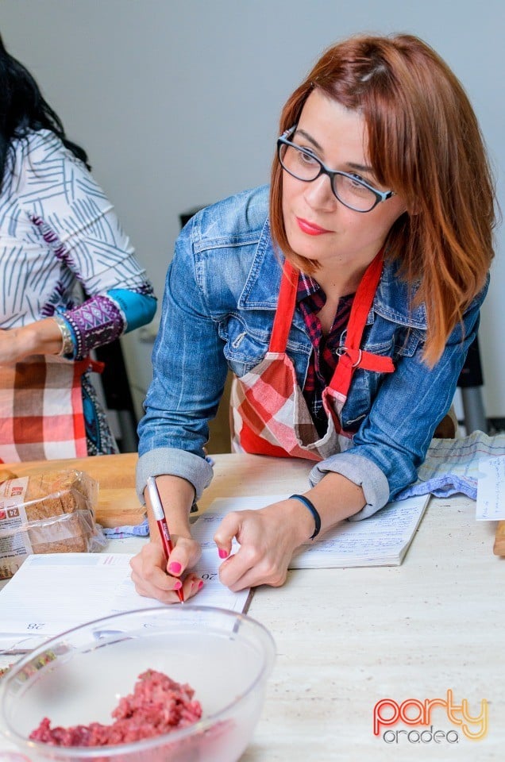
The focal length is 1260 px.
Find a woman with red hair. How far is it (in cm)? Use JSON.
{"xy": [322, 309], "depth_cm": 161.5}
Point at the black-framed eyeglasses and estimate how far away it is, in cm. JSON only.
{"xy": [337, 179], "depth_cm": 140.3}
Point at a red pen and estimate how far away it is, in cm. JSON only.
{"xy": [161, 524], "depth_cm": 139.7}
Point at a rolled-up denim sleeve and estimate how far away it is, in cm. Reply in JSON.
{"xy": [183, 375], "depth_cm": 162.8}
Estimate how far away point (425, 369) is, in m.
1.585
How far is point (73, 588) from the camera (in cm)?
144.3
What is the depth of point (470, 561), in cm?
140.8
